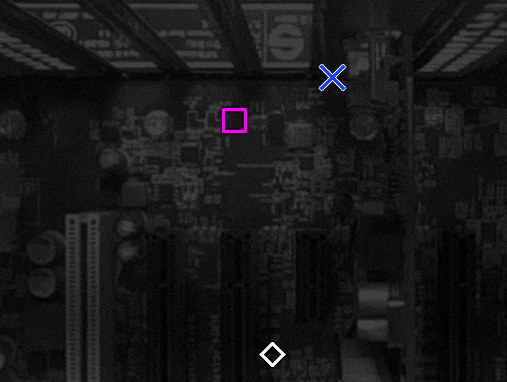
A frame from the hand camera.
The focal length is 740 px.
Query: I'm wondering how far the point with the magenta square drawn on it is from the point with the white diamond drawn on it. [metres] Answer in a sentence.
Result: From the point with the white diamond drawn on it to the point with the magenta square drawn on it it is 0.068 meters.
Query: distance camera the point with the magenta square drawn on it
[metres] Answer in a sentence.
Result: The camera is separated from the point with the magenta square drawn on it by 0.212 meters.
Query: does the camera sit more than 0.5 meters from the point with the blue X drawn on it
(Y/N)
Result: N.
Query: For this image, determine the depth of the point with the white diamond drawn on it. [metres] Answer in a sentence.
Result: From the lens, the point with the white diamond drawn on it is about 0.211 meters away.
